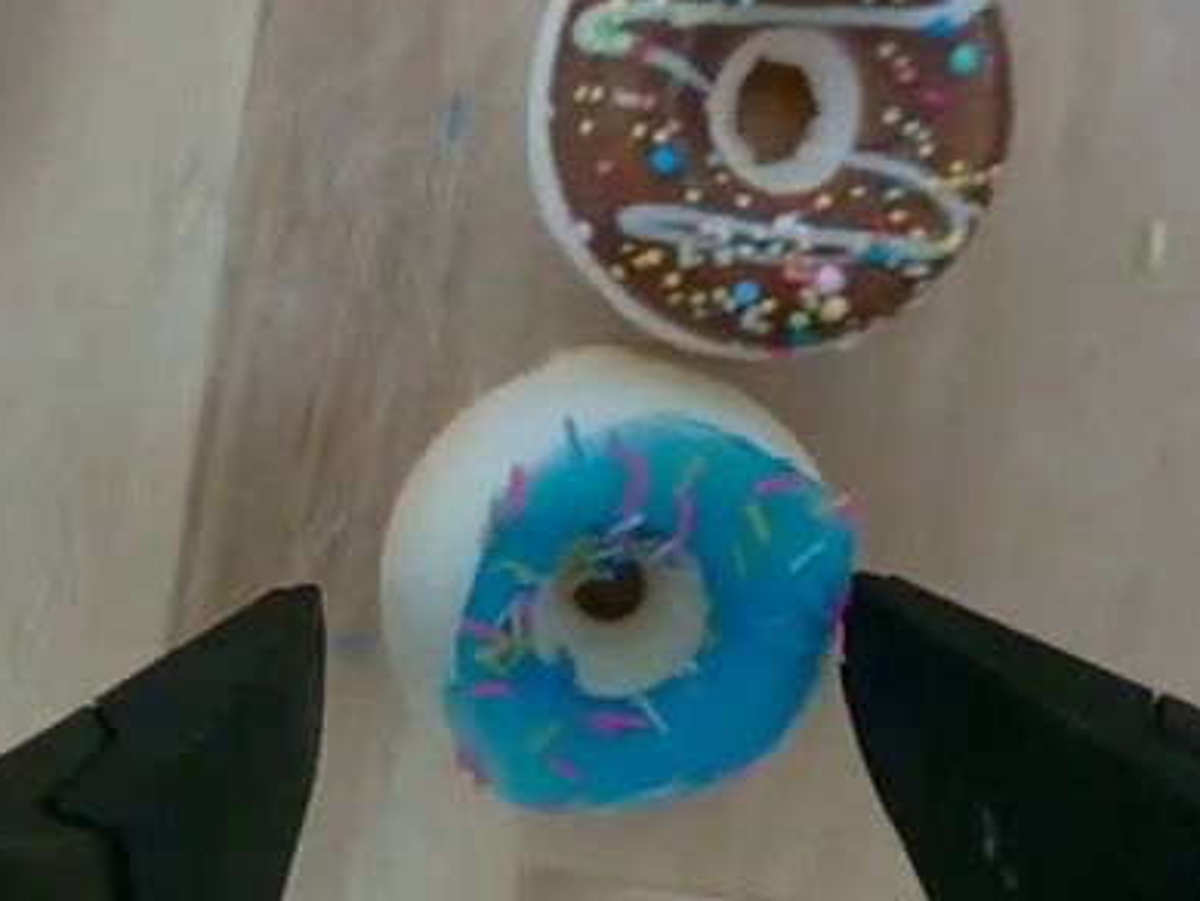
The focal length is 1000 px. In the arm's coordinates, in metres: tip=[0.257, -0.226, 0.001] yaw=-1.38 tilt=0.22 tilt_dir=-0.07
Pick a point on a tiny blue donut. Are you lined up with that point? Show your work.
Tiny blue donut: pixel (627, 615)
Where the gripper would land: (575, 604)
Gap right in the picture ≈ 0.004 m
Gap up in the picture ≈ 0.002 m
Picture right, in the arm's axes = (cos(yaw), sin(yaw)) = (cos(-1.38), sin(-1.38)) = (0.190, -0.982)
Picture up, in the arm's axes = (-sin(yaw), cos(yaw)) = (0.982, 0.190)
Move = gap right · picture right + gap up · picture up = 0.004 · (0.190, -0.982) + 0.002 · (0.982, 0.190) = (0.003, -0.004) m
New position = tip + move = (0.257, -0.226) + (0.003, -0.004) = (0.260, -0.230) m
Length of the move = √(0.003² + (-0.004)²) = 0.005 m
Lined up (within 0.02 m)? 0.005 < 0.02, so yes
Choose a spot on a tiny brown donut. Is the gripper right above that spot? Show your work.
Tiny brown donut: pixel (778, 103)
Where the gripper would land: (575, 604)
Gap right in the picture ≈ 0.018 m
Gap up in the picture ≈ 0.052 m
Picture right, in the arm's axes = (cos(yaw), sin(yaw)) = (cos(-1.38), sin(-1.38)) = (0.190, -0.982)
Picture up, in the arm's axes = (-sin(yaw), cos(yaw)) = (0.982, 0.190)
Move = gap right · picture right + gap up · picture up = 0.018 · (0.190, -0.982) + 0.052 · (0.982, 0.190) = (0.054, -0.008) m
New position = tip + move = (0.257, -0.226) + (0.054, -0.008) = (0.311, -0.234) m
Length of the move = √(0.054² + (-0.008)²) = 0.055 m
Lined up (within 0.02 m)? 0.055 ≥ 0.02, so no
